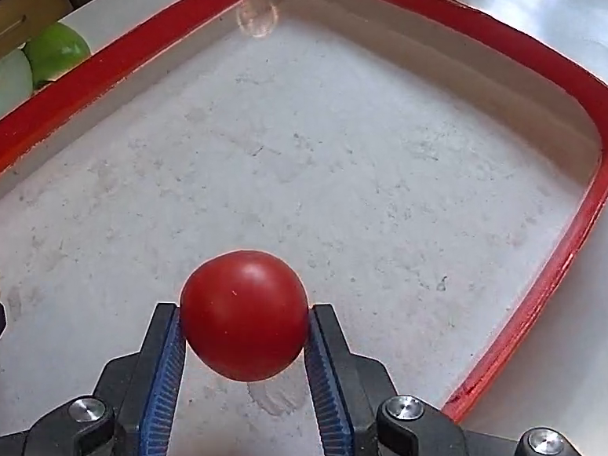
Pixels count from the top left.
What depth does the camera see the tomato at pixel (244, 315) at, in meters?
Looks like 0.108m.
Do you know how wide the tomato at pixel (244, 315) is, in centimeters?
3.1cm or so.
